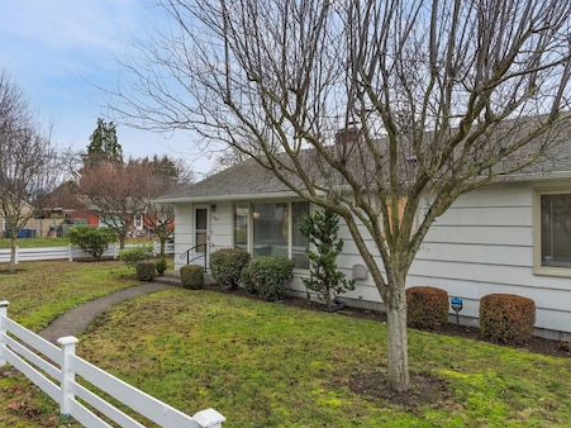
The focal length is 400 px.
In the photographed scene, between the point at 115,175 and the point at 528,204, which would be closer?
the point at 528,204

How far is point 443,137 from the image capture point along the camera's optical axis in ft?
14.0

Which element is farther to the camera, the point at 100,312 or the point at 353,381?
the point at 100,312

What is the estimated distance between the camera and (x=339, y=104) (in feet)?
16.2

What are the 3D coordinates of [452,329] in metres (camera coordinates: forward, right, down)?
(7.28, 2.97, 2.07)

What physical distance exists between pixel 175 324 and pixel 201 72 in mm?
4674

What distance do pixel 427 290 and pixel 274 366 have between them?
11.5 feet

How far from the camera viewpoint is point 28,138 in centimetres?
1527

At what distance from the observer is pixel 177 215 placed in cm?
1311

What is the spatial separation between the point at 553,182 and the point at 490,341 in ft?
8.94

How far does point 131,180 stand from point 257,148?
19053mm

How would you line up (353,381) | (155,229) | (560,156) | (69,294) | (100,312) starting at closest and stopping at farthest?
(353,381), (560,156), (100,312), (69,294), (155,229)

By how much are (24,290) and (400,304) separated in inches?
415

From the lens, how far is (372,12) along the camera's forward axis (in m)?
3.96

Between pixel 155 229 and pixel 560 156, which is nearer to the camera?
pixel 560 156

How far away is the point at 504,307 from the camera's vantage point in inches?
252

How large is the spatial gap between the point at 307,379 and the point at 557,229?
4.92 meters

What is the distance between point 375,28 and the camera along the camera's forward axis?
13.0 feet

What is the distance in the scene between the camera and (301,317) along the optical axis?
7901 millimetres

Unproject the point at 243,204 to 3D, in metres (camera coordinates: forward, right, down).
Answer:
(11.17, -1.19, -0.26)

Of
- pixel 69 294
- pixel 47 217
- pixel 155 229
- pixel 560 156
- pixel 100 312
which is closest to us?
pixel 560 156

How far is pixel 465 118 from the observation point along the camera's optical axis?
154 inches

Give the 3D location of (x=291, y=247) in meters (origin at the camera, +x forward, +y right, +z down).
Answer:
(10.10, 0.14, 0.85)
